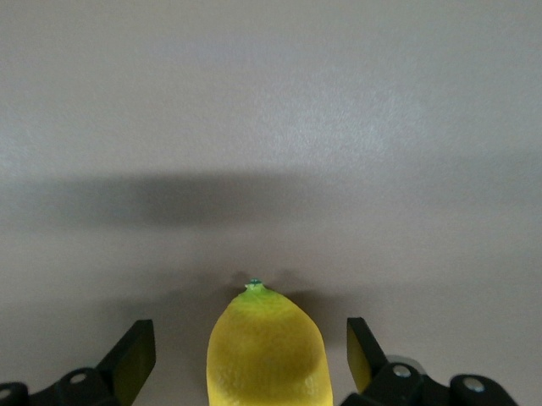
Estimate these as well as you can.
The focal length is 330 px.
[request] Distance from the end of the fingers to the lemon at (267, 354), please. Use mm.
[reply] Close to 29 mm.
